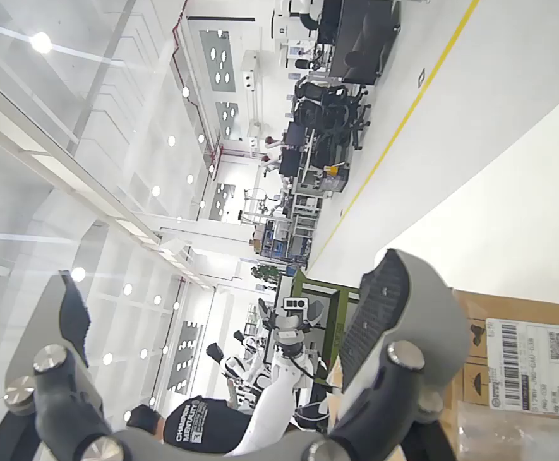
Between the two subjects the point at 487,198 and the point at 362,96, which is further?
the point at 362,96

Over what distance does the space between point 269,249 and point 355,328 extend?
6.686 meters

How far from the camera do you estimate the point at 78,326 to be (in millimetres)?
86

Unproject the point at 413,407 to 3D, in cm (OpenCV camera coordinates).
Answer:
(3.1, 4.1, 7.0)

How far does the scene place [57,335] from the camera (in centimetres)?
7.6

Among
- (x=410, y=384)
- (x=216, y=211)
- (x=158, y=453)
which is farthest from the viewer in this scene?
(x=216, y=211)

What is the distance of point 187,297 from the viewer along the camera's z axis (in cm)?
723.6

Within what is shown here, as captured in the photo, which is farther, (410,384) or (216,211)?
(216,211)

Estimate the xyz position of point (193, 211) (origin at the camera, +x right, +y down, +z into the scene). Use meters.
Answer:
(-2.115, -0.469, 7.050)

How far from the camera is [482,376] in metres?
0.275

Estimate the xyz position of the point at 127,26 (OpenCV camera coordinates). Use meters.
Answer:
(-2.344, -3.191, 4.439)

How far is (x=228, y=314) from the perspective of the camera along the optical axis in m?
6.949

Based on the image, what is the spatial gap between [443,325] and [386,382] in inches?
0.94

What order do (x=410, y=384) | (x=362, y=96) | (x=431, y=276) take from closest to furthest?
1. (x=410, y=384)
2. (x=431, y=276)
3. (x=362, y=96)

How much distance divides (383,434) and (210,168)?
748.7cm

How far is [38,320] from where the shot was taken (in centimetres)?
7.8

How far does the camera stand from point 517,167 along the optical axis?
0.468m

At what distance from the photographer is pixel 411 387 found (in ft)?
0.236

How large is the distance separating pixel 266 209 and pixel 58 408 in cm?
675.8

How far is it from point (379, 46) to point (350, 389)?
5.050 metres

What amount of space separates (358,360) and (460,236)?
584mm

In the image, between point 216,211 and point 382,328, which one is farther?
point 216,211

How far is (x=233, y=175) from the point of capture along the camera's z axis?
7.038 metres
